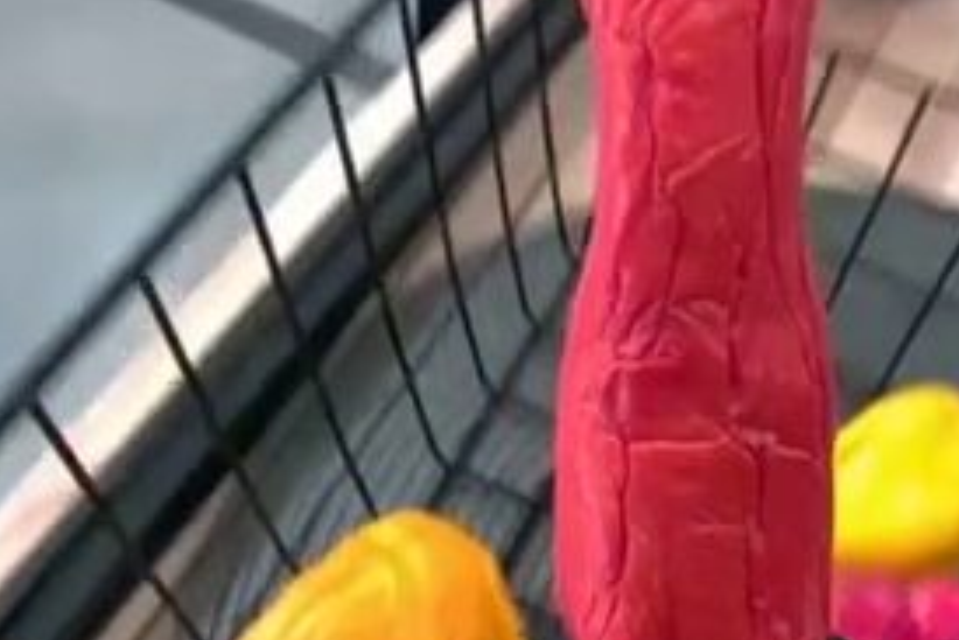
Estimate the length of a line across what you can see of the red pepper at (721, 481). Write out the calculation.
Actual size ≈ 2.0 cm
Edges: (556, 484), (826, 480)
Size in pixels = √((826 - 556)² + (484 - 480)²) = 270 px
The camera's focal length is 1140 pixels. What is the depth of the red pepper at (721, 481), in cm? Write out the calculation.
Depth = focal length · actual size / size in pixels = 1140 · 2.0 / 270 = 8.4 cm
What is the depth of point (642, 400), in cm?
8.0
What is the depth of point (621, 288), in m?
0.080
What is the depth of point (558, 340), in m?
0.337
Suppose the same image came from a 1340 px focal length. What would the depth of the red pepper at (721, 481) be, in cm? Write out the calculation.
Depth = focal length · actual size / size in pixels = 1340 · 2.0 / 270 = 9.9 cm
